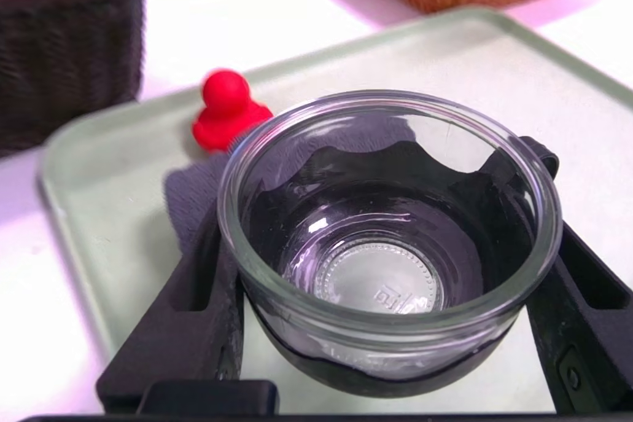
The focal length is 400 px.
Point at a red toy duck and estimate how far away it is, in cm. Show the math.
Location: (233, 112)
Opposite edges: (192, 132), (249, 89)
Size in pixels = √((249 - 192)² + (132 - 89)²) = 71 px
Physical size ≈ 4.0 cm
Distance = focal length × physical size / size in pixels = 400 × 4.0 / 71 = 22.5 cm
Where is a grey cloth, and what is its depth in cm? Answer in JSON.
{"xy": [374, 131], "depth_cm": 12.7}
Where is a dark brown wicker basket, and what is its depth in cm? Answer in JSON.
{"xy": [47, 32], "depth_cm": 16.9}
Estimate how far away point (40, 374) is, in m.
0.153
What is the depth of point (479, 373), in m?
0.170
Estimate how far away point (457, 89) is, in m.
0.302
